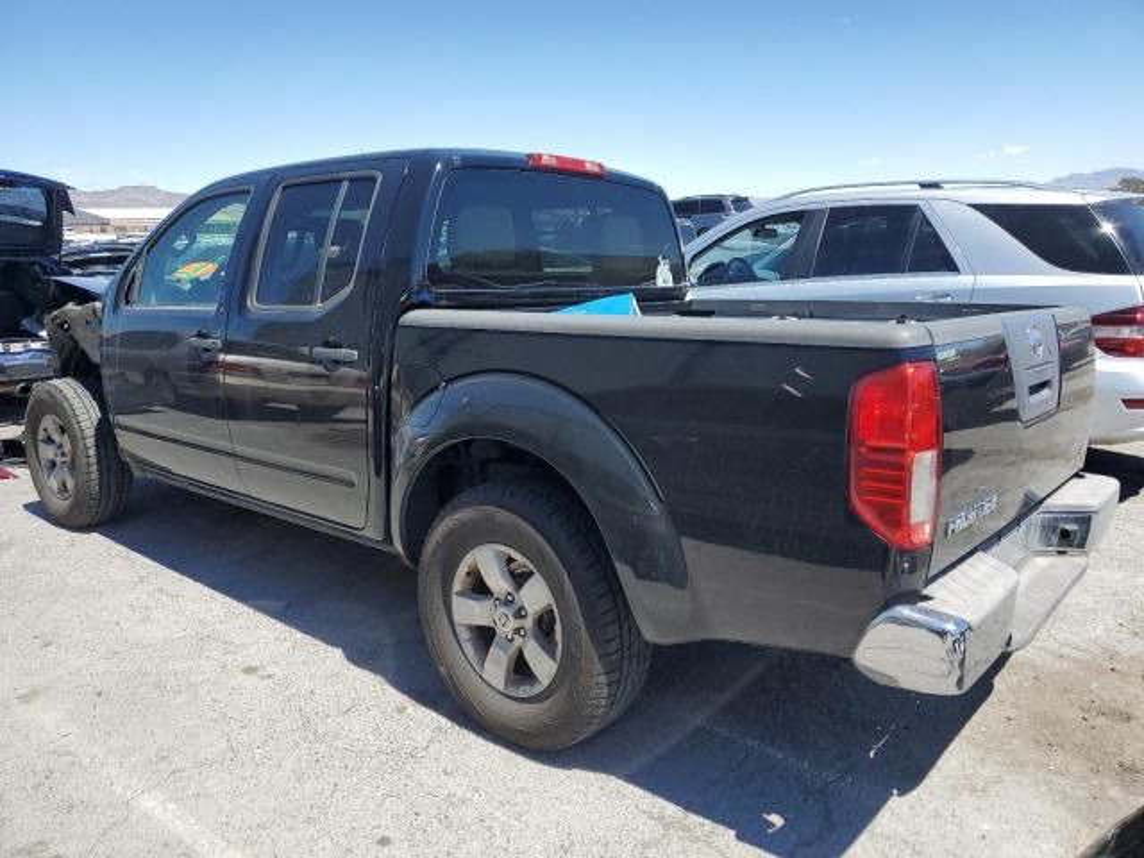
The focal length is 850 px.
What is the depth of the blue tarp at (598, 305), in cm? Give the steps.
Opposite edges: (557, 310), (638, 305)
True size ≈ 31.5 cm
Size in pixels = √((638 - 557)² + (310 - 305)²) = 81 px
Depth = focal length · true size / size in pixels = 850 · 31.5 / 81 = 330.6 cm
